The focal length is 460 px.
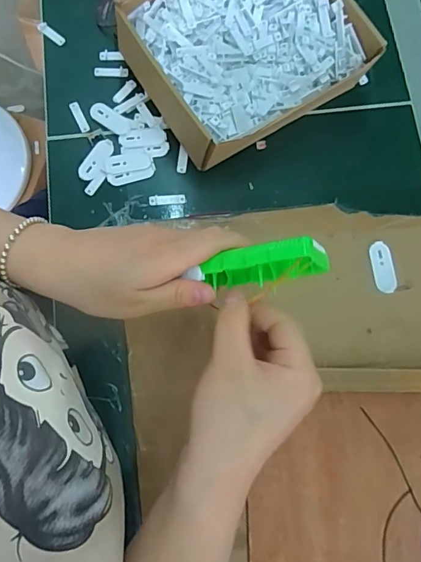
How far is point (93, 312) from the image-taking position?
325 mm

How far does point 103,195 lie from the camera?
468mm

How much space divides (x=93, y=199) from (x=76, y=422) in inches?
9.56

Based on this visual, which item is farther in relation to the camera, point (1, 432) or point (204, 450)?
point (204, 450)

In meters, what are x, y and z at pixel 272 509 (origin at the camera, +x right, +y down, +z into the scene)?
(0.049, 0.192, 0.427)

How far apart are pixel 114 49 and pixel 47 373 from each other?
0.372m

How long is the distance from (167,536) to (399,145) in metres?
0.428

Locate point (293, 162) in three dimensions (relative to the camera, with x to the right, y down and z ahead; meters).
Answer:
(0.086, -0.128, 0.495)

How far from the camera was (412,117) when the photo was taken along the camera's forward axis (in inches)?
20.10

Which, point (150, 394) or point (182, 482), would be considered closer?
point (182, 482)

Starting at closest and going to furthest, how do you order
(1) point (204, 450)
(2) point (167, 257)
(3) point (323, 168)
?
(1) point (204, 450) < (2) point (167, 257) < (3) point (323, 168)

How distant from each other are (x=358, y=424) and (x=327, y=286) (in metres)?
0.125

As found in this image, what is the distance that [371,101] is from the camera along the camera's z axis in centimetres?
51.0

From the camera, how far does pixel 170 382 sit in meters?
0.445

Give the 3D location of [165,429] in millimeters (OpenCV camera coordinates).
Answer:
(-44, 134, 440)

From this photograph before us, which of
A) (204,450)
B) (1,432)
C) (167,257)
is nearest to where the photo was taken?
(1,432)

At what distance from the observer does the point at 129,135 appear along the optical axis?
0.473m

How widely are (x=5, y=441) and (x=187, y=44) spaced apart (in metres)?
0.395

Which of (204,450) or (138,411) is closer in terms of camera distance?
(204,450)

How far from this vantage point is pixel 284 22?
0.465 metres

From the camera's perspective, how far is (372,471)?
17.40 inches

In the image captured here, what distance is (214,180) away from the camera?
19.03 inches

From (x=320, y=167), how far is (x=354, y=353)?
7.51 inches
